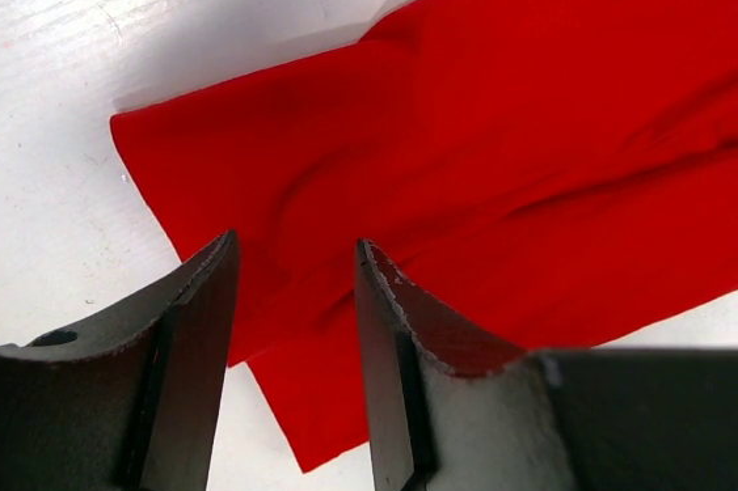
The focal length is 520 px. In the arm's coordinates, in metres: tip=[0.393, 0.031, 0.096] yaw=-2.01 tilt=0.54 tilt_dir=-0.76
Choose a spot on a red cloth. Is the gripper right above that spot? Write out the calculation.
Red cloth: at (526, 132)
Where the gripper would land: (271, 163)
Error right in the picture ≈ 0.119 m
Error up in the picture ≈ 0.008 m
Picture right, in the arm's axes = (cos(yaw), sin(yaw)) = (cos(-2.01), sin(-2.01)) = (-0.425, -0.905)
Picture up, in the arm's axes = (-sin(yaw), cos(yaw)) = (0.905, -0.425)
Move = error right × picture right + error up × picture up = 0.119 × (-0.425, -0.905) + 0.008 × (0.905, -0.425) = (-0.043, -0.111) m
Target = tip + move = (0.393, 0.031) + (-0.043, -0.111) = (0.350, -0.080) m
Length of the move = √((-0.043)² + (-0.111)²) = 0.119 m
Lined up (within 0.02 m)? 0.119 ≥ 0.02, so no
